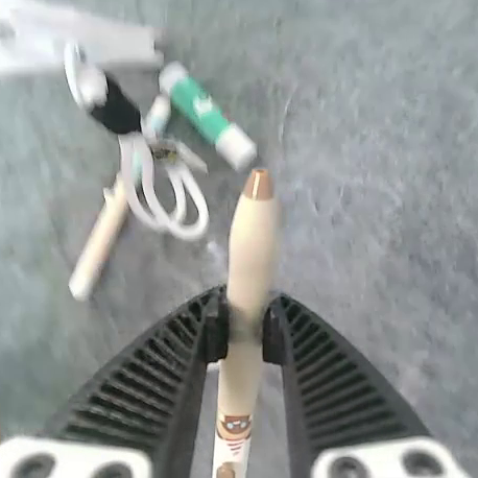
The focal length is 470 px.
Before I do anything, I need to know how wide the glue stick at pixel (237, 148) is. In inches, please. Around 0.8 in
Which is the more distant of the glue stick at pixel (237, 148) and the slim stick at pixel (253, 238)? The glue stick
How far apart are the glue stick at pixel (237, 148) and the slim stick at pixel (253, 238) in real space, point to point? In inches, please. Around 8.5 in
